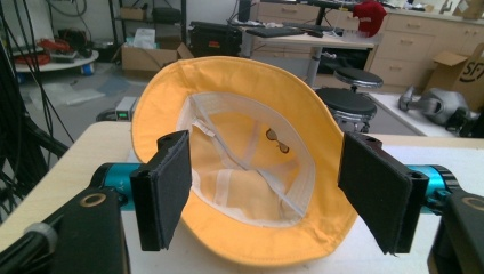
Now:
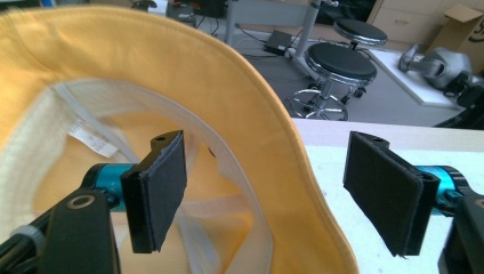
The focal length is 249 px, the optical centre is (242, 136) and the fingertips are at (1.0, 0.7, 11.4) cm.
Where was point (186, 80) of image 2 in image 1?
[262, 88]
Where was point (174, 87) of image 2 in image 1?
[255, 92]
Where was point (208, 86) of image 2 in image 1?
[274, 90]
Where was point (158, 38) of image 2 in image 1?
[246, 69]
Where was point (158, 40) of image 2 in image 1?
[246, 70]
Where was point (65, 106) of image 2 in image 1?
[195, 107]
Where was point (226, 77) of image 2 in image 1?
[284, 85]
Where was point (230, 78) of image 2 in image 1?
[286, 86]
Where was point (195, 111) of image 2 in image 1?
[267, 104]
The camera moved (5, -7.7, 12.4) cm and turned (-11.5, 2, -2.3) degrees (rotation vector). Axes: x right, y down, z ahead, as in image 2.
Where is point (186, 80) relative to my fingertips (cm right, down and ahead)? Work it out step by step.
In image 1: (262, 88)
Lens distortion: small
Corrected for the turn = (262, 88) rotated by (11.5, -2, 2.3) degrees = (257, 34)
Disparity in x = 257 - 186 = 71 px
Pixels from centre = 257 - 242 = 15 px
Depth = (focal length * move right - pixels from centre * move ahead) / disparity = (249 * 5 - 15 * 12.4) / 71 = (1245 - 186) / 71 = 1059 / 71 = 14.9 cm
Right of the camera = (x - centre x) * depth / focal length = (186 - 242) * 14.9 / 249 = -3.4 cm
Down from the camera = (y - centre y) * depth / focal length = (80 - 136) * 14.9 / 249 = -3.4 cm
From the fingertips = (right, down, depth) - fingertips = (-3.4, -3.4, 14.9) - (1.0, 0.7, 11.4) = (-4.4, -4.1, 3.5) cm
Between the fingers? no
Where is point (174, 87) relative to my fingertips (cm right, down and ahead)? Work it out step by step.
In image 1: (255, 92)
Lens distortion: small
Corrected for the turn = (255, 92) rotated by (11.5, -2, 2.3) degrees = (250, 38)
Disparity in x = 250 - 174 = 76 px
Pixels from centre = 250 - 242 = 8 px
Depth = (focal length * move right - pixels from centre * move ahead) / disparity = (249 * 5 - 8 * 12.4) / 76 = (1245 - 99.2) / 76 = 1145.8 / 76 = 15.1 cm
Right of the camera = (x - centre x) * depth / focal length = (174 - 242) * 15.1 / 249 = -4.1 cm
Down from the camera = (y - centre y) * depth / focal length = (87 - 136) * 15.1 / 249 = -3.0 cm
From the fingertips = (right, down, depth) - fingertips = (-4.1, -3.0, 15.1) - (1.0, 0.7, 11.4) = (-5.1, -3.7, 3.7) cm
Between the fingers? no
